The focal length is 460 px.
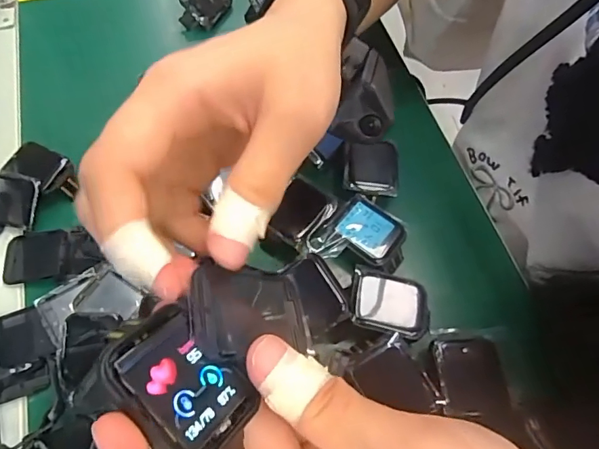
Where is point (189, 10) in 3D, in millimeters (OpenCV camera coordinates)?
(-91, -176, 366)

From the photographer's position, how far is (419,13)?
30.5 centimetres

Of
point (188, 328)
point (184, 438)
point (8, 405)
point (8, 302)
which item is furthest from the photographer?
point (8, 302)

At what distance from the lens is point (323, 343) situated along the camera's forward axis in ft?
0.89

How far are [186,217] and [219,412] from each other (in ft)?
0.28

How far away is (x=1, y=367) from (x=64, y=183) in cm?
11.7

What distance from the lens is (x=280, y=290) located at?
167mm

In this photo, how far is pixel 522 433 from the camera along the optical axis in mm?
241

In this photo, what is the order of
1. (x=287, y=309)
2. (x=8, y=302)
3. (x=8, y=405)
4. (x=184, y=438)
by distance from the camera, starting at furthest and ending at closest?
(x=8, y=302) → (x=8, y=405) → (x=287, y=309) → (x=184, y=438)

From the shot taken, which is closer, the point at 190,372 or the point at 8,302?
the point at 190,372

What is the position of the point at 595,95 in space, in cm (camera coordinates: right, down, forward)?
(13.2, -5.8, 22.0)

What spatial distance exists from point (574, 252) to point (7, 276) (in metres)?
0.32

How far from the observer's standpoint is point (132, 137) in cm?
13.1

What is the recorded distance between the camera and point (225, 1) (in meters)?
0.38

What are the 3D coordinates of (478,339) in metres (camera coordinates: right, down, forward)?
(0.096, 0.063, 0.264)

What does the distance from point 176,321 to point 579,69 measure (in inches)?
8.52

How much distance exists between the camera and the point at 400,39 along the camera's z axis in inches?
16.50

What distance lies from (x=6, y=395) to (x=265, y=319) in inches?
6.94

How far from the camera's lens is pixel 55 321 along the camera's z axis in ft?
0.82

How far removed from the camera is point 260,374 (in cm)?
13.5

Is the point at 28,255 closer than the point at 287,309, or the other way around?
the point at 287,309

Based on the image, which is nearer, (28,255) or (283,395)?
(283,395)
